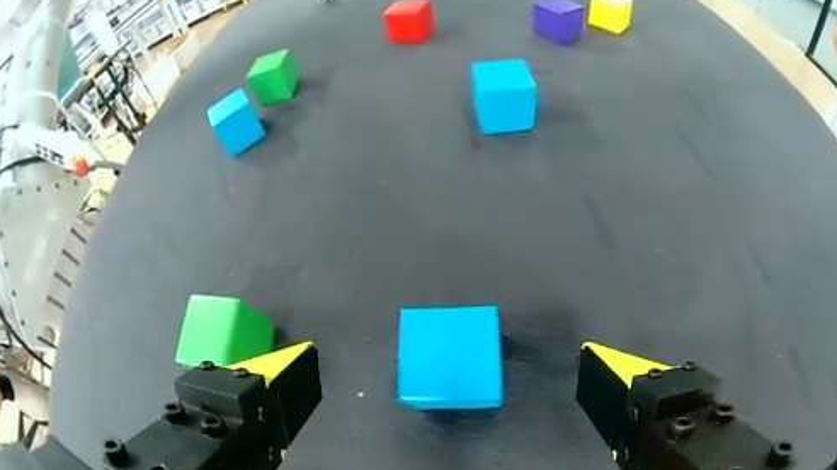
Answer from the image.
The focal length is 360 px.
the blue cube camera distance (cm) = 10
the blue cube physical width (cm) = 3
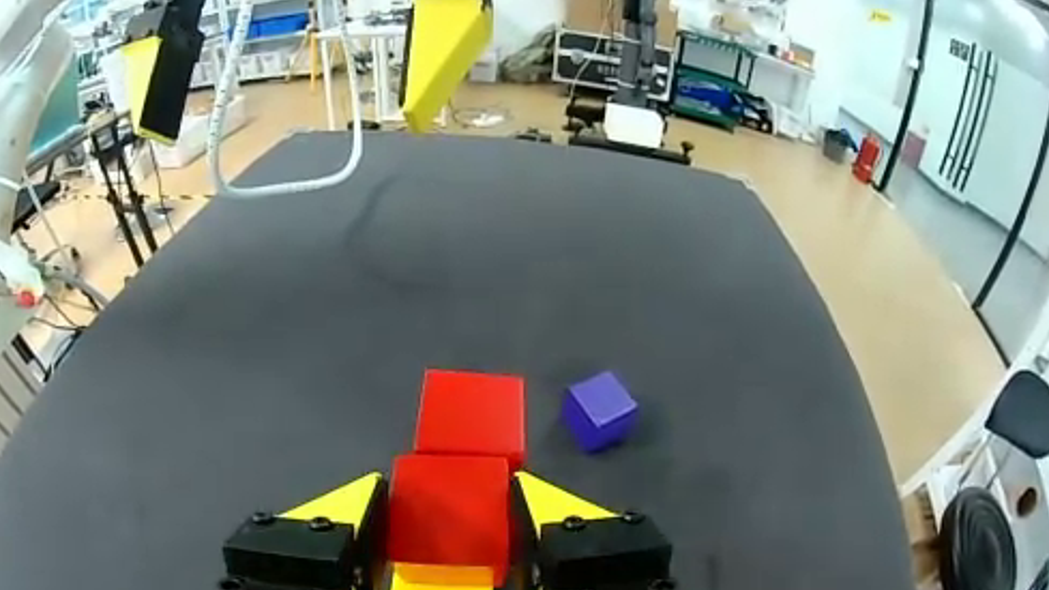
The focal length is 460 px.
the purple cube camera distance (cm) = 24
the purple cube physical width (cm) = 4
